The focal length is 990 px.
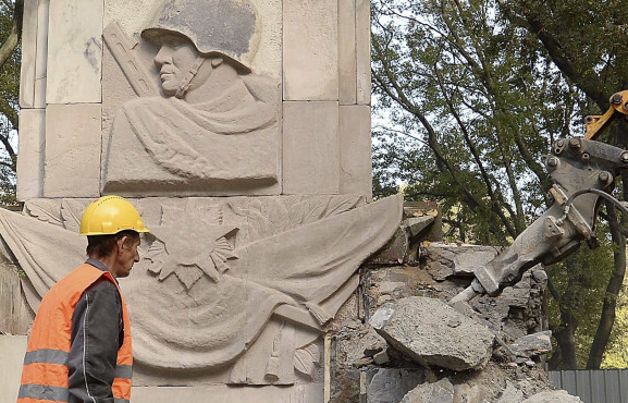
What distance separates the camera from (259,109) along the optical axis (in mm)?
9246

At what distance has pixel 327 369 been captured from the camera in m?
8.47

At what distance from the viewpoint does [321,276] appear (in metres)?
8.61

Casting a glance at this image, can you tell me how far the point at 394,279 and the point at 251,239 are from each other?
1.31 m

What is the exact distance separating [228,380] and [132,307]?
1048mm

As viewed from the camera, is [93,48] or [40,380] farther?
[93,48]

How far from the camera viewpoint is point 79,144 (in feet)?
30.5

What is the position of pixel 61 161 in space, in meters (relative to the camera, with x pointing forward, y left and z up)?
(9.24, 2.36, 0.37)

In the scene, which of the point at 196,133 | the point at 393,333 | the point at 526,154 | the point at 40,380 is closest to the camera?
the point at 40,380

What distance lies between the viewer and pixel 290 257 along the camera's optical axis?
868 cm

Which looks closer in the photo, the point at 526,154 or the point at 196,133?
the point at 196,133

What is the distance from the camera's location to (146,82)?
369 inches

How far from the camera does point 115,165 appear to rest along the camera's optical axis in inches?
356

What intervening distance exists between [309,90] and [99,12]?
2169 millimetres

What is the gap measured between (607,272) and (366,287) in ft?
43.3

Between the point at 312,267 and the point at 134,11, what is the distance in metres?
3.09

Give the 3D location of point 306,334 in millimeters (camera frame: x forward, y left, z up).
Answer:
(8547, 66, -1158)

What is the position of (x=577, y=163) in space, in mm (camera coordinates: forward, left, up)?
(7761, -2011, 277)

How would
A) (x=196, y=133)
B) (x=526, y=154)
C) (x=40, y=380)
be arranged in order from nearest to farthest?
(x=40, y=380) < (x=196, y=133) < (x=526, y=154)

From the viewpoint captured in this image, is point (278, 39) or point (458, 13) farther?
point (458, 13)

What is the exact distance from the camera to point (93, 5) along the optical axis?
9.62 meters

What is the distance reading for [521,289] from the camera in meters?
8.52

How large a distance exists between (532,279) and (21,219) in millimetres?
4527
